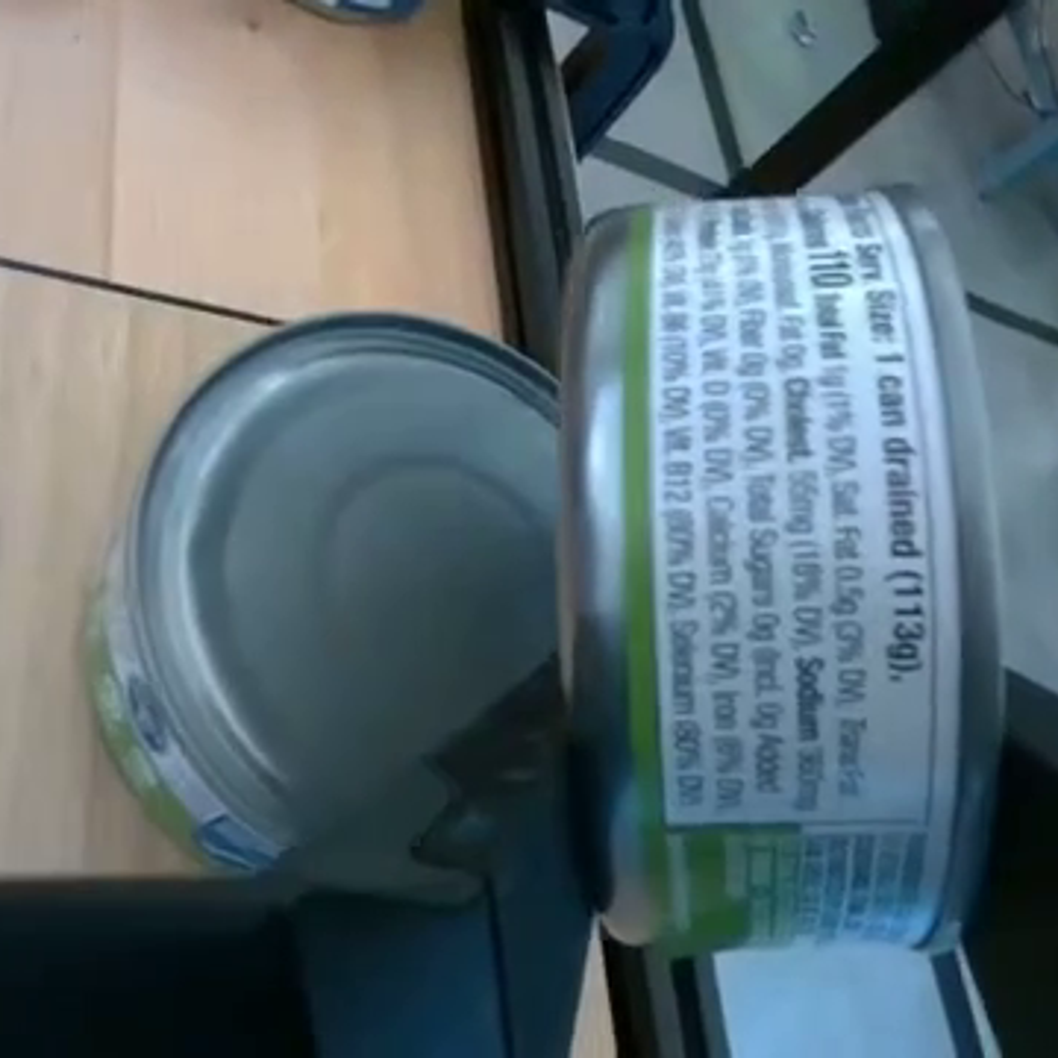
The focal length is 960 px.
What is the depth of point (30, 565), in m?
0.159
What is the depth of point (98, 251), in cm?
19.7
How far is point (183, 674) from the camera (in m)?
0.104
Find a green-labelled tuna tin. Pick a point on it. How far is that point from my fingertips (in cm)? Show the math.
Where the fingertips would meet: at (744, 695), depth ≈ 10.9 cm
Green-labelled tuna tin: at (777, 548), depth ≈ 7.4 cm
Forward = object depth - fingertip depth = 7.4 - 10.9 = -3.5 cm
Right of the fingertips ≈ -0.1 cm
Down from the fingertips ≈ -1.7 cm
Distance = √(forward² + right² + down²) = √((-3.5)² + (-0.1)² + (-1.7)²) = 3.9 cm
